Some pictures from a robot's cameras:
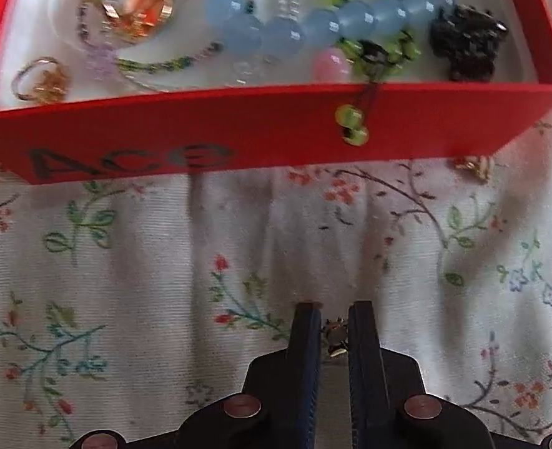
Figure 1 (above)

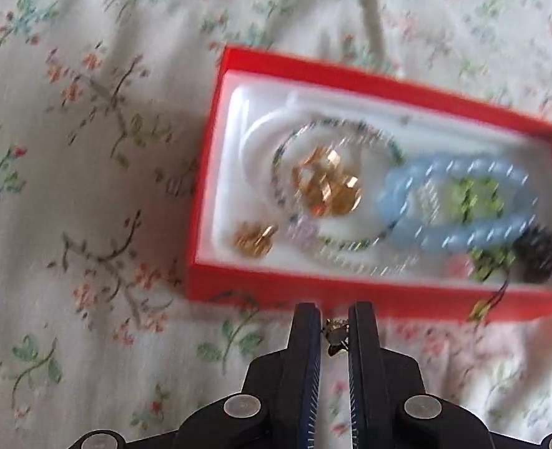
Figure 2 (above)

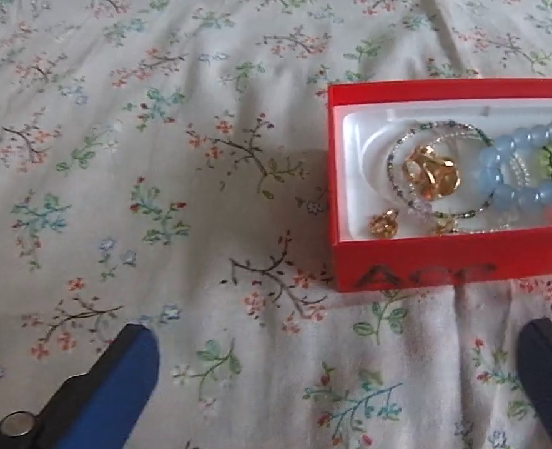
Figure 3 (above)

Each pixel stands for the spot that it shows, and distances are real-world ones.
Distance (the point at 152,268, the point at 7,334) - 10.3 cm
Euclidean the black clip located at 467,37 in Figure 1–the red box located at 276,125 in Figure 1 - 6.4 cm
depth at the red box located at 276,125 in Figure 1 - 12.2 cm
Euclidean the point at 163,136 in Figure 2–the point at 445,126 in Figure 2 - 13.5 cm
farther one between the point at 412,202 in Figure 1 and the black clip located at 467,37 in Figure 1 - the point at 412,202 in Figure 1
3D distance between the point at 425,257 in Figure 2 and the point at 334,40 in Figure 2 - 15.2 cm
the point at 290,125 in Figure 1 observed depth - 12.2 cm
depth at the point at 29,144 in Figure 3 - 30.3 cm
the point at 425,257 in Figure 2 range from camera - 17.7 cm
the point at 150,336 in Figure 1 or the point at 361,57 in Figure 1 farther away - the point at 150,336 in Figure 1
